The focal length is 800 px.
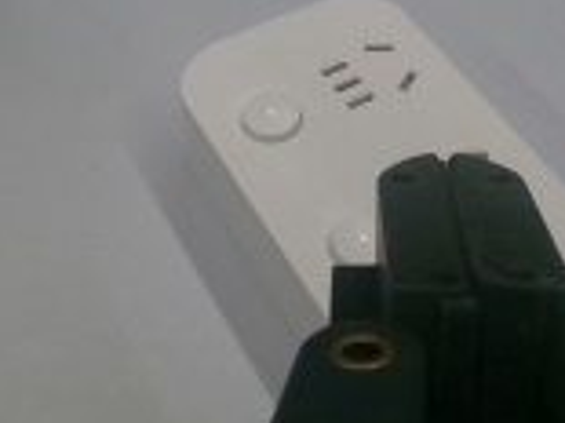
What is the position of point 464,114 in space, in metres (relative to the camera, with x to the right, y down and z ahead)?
(0.047, -0.025, 0.198)

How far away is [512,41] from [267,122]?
0.104 m

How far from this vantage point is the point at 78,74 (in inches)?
9.89

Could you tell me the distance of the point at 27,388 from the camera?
197mm

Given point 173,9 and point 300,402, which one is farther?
point 173,9

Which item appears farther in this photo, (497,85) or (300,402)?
(497,85)

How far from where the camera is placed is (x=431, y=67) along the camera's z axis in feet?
0.678

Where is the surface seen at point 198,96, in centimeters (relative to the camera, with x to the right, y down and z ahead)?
(-2.1, -2.9, 20.4)

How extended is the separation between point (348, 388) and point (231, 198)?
13.8cm

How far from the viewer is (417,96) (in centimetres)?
20.1

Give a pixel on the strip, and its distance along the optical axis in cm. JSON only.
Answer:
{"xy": [315, 107], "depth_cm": 20.0}

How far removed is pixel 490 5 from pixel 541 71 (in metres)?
0.033

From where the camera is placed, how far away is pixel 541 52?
251mm

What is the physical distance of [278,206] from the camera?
185 mm

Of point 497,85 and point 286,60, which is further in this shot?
point 497,85

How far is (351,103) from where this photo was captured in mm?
200

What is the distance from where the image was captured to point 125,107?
244mm
